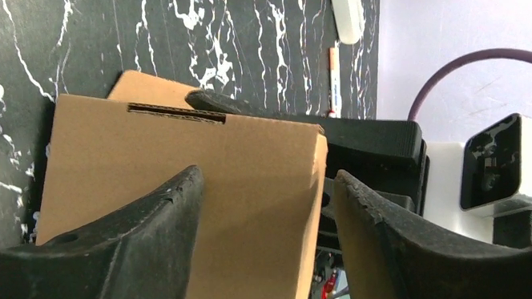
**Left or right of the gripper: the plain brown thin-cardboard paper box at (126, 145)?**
left

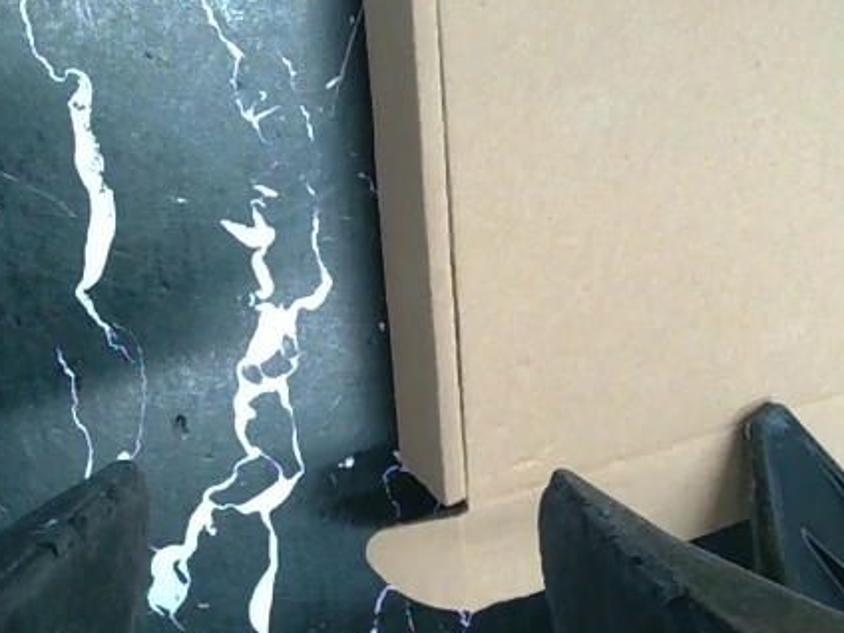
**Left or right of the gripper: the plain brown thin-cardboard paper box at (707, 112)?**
right

